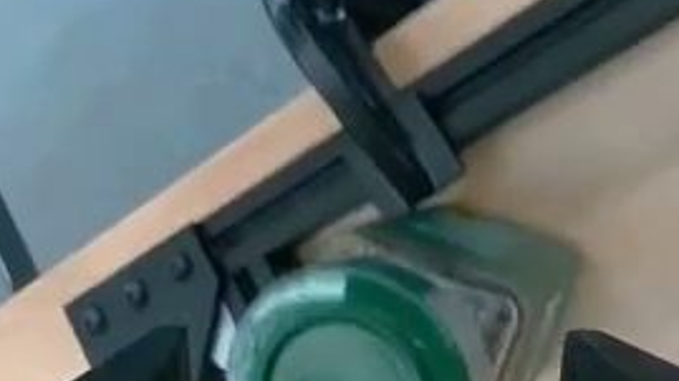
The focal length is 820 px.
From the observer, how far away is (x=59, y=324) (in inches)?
11.64

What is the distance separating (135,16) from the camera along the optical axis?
129.3 centimetres

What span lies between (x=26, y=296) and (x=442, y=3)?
18.9cm

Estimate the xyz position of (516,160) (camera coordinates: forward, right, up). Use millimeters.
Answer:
(224, 47, 8)

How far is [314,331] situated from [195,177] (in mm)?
137

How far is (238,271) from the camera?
0.241m

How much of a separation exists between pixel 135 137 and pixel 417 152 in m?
1.162

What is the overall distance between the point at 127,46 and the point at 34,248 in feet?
1.349

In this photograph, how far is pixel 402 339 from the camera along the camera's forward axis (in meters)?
0.131

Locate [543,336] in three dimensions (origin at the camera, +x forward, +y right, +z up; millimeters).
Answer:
(198, 48, -35)

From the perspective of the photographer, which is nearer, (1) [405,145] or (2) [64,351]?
(1) [405,145]

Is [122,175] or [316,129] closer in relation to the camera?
[316,129]

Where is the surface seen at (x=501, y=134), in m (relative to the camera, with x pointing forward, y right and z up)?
(0.225, 0.043, 0.015)

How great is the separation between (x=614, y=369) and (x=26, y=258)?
1475 mm

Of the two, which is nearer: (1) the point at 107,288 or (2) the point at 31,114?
(1) the point at 107,288

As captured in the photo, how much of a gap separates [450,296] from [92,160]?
4.226 ft

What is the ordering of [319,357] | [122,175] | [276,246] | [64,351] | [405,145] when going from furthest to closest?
[122,175] > [64,351] > [276,246] > [405,145] > [319,357]

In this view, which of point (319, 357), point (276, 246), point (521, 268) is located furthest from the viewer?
point (276, 246)

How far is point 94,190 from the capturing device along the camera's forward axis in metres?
1.359

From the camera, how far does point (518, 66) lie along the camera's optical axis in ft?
0.687

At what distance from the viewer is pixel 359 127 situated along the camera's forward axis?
0.208m

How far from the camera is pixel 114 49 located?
1316mm

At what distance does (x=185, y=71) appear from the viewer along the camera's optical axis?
1265 mm
